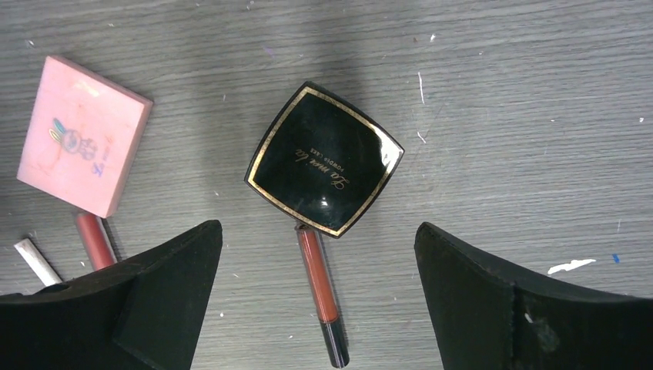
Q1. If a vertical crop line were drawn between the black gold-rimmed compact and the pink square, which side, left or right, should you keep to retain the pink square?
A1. left

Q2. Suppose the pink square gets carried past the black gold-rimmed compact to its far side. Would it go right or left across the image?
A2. right

